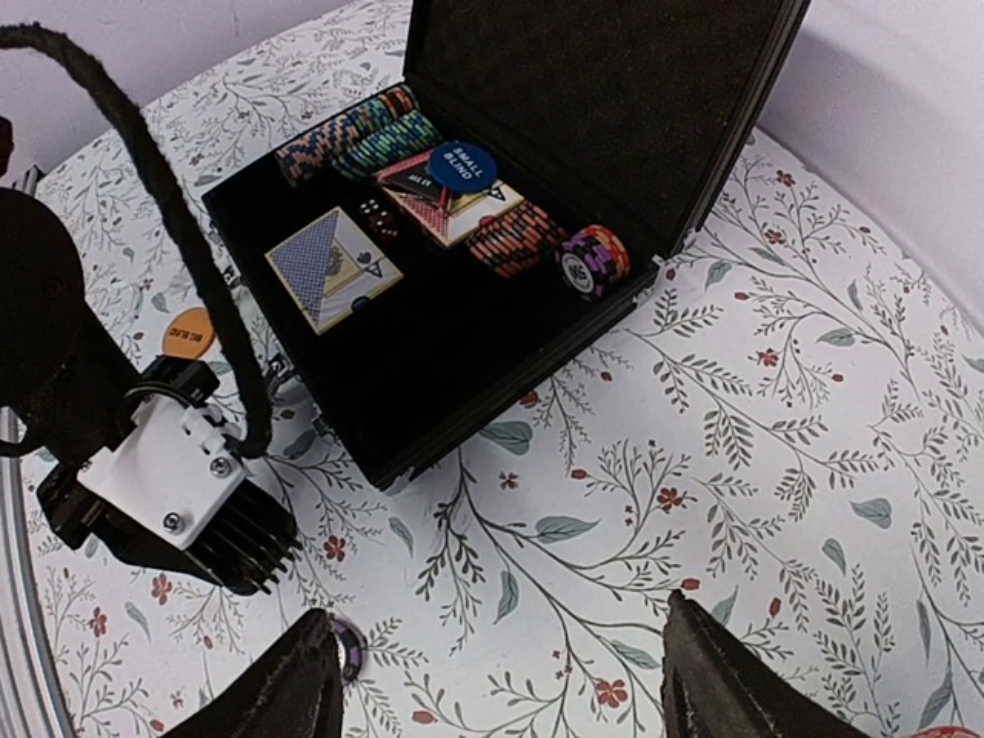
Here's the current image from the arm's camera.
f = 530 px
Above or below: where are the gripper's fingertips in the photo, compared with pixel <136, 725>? In the photo, the gripper's fingertips are above pixel <136, 725>.
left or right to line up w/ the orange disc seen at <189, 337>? Confirmed: left.
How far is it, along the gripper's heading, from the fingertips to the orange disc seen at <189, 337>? Roughly 25.5 cm ahead of the tips.
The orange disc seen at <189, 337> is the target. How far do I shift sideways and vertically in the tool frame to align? Go 22.3 cm left and 3.8 cm down.
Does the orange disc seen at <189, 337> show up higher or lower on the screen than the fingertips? The orange disc seen at <189, 337> is higher in the frame.
